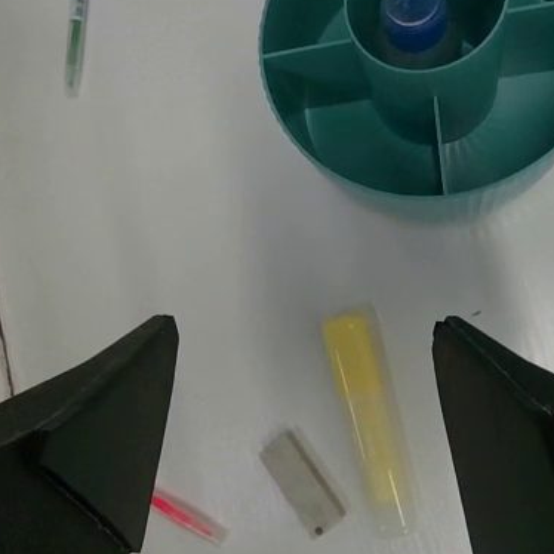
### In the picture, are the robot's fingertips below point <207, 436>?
no

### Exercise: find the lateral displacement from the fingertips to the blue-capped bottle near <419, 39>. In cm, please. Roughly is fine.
right by 4

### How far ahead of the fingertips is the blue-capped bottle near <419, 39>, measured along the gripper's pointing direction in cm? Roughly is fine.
11

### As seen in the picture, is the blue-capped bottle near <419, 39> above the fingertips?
yes

